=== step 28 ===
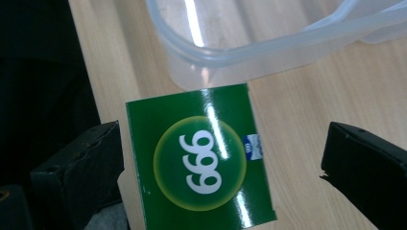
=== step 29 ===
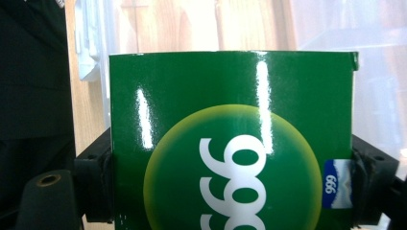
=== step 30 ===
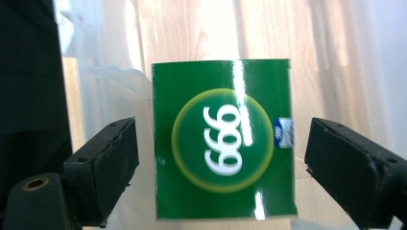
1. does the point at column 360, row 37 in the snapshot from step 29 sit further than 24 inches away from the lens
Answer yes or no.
No.
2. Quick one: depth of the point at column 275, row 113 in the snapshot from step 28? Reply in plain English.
8.4 inches from the camera.
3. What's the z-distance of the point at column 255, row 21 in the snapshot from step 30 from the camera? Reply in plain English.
7.7 inches.
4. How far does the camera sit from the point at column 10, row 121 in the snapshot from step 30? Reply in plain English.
7.5 inches, roughly.
